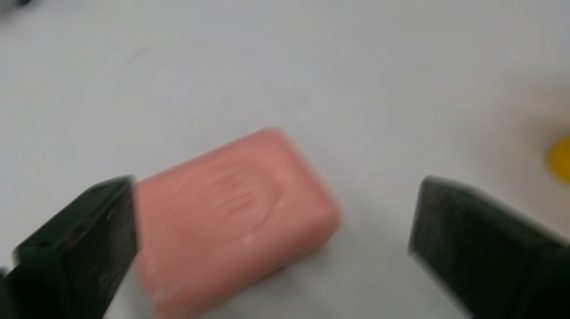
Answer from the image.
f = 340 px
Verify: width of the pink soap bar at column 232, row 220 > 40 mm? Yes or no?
yes
